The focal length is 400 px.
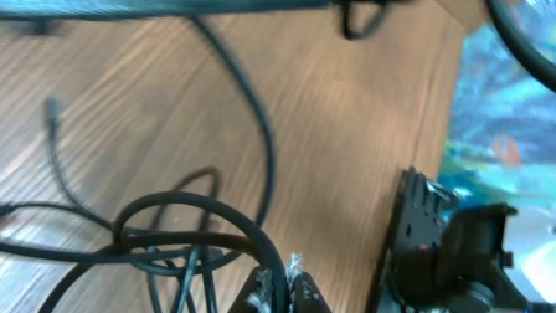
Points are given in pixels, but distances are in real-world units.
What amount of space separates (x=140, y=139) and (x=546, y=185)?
1.030 meters

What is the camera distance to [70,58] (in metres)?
0.392

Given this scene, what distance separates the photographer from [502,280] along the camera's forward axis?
0.311 meters

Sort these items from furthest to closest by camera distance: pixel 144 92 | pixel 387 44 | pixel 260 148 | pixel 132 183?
pixel 387 44 → pixel 260 148 → pixel 144 92 → pixel 132 183

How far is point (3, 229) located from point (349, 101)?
408 mm

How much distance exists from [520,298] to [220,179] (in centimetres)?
28.6

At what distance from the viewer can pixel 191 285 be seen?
1.213 ft

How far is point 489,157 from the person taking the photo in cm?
102.0

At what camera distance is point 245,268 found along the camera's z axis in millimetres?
397

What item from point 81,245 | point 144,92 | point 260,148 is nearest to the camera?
point 81,245

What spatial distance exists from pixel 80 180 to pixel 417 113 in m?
0.465

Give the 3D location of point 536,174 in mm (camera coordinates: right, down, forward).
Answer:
(652, 45, 996)

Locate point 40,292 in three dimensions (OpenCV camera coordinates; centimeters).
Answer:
(-18.4, 10.5, 31.7)

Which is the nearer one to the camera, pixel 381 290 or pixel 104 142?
pixel 104 142

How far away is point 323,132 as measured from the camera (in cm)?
50.5

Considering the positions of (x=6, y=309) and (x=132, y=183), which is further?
(x=132, y=183)

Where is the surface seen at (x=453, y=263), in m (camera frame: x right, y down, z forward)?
(0.150, 0.091, 0.341)

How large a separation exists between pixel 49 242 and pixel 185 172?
0.431ft

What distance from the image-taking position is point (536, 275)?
29.4 cm

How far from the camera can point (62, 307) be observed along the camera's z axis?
320mm

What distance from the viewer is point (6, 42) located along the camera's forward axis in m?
0.371

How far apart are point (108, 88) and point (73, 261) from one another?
166 mm
